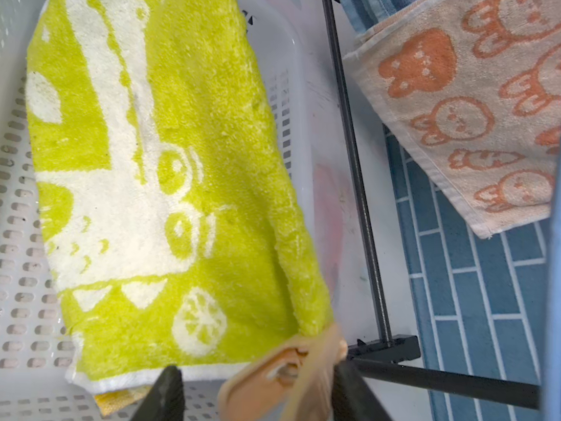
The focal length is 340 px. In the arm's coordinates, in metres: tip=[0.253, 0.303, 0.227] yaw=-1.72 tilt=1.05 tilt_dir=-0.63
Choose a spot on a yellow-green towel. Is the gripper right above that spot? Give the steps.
Yellow-green towel: at (180, 252)
Where the gripper would land: (91, 356)
Gap right in the picture ≈ 0.029 m
Gap up in the picture ≈ 0.053 m
Picture right, in the arm's axes = (cos(yaw), sin(yaw)) = (cos(-1.72), sin(-1.72)) = (-0.149, -0.989)
Picture up, in the arm's axes = (-sin(yaw), cos(yaw)) = (0.989, -0.149)
Move = gap right × picture right + gap up × picture up = 0.029 × (-0.149, -0.989) + 0.053 × (0.989, -0.149) = (0.048, -0.037) m
Goal = tip + move = (0.253, 0.303) + (0.048, -0.037) = (0.301, 0.266) m
Distance to move = √(0.048² + (-0.037)²) = 0.061 m
Lined up (within 0.02 m)? 0.061 ≥ 0.02, so no
